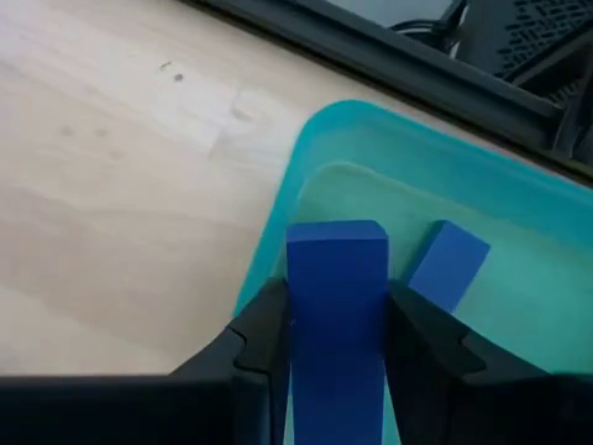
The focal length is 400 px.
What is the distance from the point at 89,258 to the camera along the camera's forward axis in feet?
0.62

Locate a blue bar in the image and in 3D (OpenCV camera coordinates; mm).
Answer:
(335, 315), at (9, 22, 93)

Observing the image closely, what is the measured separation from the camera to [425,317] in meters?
0.08

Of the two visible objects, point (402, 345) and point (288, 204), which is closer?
point (402, 345)

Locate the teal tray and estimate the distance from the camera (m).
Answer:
(519,235), 0.196 m

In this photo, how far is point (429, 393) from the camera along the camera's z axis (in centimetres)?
7.0

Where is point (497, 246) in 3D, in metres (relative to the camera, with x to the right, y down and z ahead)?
(0.099, 0.012, 0.196)

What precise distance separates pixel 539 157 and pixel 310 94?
112mm

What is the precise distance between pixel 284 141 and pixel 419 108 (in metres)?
0.07

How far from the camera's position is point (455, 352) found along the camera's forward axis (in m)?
0.07

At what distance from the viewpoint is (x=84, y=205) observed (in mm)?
190

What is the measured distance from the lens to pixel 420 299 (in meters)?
0.09

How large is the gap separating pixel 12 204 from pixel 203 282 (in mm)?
97

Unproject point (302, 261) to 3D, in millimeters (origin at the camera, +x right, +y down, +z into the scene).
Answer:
(1, 9, 91)

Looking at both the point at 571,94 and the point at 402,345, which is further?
the point at 571,94

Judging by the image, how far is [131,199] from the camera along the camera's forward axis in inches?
7.50

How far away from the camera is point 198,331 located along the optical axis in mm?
191
